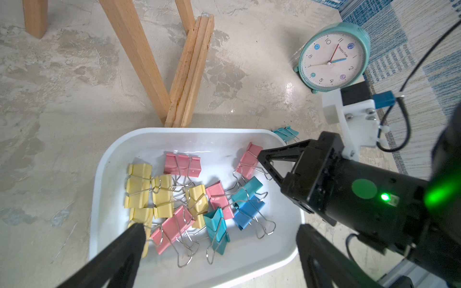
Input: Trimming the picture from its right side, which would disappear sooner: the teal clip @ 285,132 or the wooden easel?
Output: The teal clip
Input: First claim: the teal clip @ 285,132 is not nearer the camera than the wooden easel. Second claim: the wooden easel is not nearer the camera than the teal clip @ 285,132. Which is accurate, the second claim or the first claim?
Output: The first claim
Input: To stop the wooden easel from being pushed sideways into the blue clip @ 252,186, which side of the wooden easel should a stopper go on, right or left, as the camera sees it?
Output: Right
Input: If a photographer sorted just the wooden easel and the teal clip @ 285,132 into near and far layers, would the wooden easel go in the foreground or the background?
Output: The foreground
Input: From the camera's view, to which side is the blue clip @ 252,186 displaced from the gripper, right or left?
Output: Right
